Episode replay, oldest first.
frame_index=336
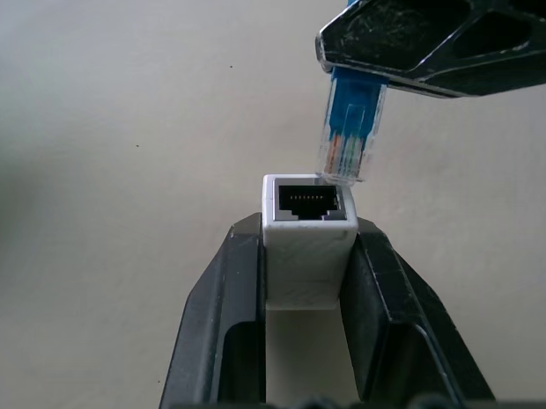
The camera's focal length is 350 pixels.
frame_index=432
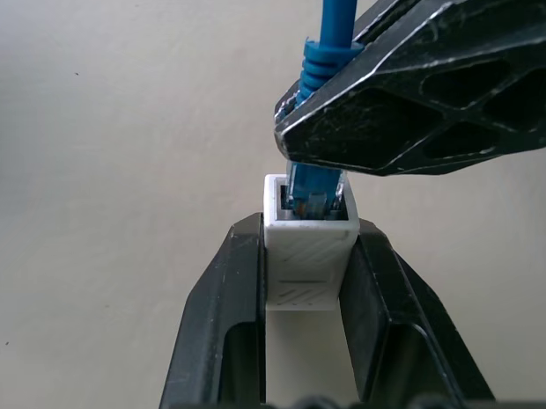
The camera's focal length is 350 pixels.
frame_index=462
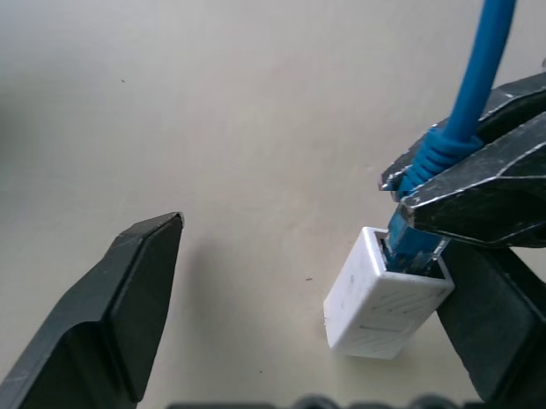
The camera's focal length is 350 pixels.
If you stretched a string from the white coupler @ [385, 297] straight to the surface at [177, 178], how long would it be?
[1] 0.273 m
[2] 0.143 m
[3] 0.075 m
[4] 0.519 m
3
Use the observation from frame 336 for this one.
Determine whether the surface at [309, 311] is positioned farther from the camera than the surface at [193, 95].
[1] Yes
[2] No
2
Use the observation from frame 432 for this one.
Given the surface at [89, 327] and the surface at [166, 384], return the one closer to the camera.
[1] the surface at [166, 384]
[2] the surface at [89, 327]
1
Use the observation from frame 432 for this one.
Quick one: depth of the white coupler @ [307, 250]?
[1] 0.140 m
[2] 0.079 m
2
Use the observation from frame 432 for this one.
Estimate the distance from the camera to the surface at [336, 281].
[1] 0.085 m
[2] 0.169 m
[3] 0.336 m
1
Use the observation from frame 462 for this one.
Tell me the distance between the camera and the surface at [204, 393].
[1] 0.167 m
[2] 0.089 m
2
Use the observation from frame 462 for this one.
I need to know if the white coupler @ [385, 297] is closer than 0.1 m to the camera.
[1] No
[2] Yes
2
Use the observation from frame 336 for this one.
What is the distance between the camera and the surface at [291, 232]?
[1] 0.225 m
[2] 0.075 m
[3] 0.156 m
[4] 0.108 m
2
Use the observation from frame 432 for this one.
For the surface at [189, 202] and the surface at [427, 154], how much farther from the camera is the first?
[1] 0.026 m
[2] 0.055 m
2
